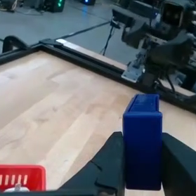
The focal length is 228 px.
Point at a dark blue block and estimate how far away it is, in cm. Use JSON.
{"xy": [143, 137], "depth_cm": 9.5}
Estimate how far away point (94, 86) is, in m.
0.65
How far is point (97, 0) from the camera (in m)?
5.70
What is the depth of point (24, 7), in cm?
454.3
